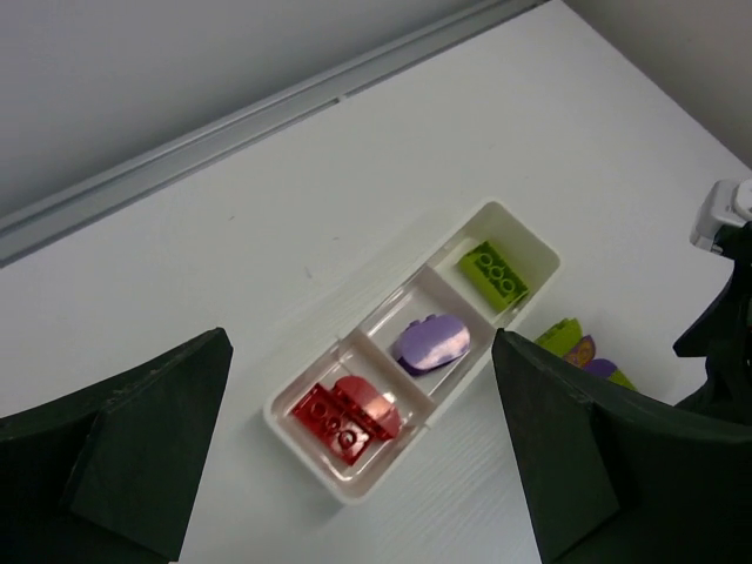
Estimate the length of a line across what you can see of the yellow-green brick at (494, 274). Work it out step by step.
Physical size ≈ 4.0 cm
Edges: (476, 291), (507, 264)
Size in the image = sqrt((507 - 476)^2 + (291 - 264)^2) = 41 px
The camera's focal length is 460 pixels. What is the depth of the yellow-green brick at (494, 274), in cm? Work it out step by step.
Depth = focal length * physical size / size in the image = 460 * 4.0 / 41 = 44.9 cm
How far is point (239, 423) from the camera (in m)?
0.368
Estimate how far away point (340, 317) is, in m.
0.418
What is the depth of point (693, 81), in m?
0.632
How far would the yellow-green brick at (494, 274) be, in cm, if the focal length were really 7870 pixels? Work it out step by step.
Depth = focal length * physical size / size in the image = 7870 * 4.0 / 41 = 767.8 cm
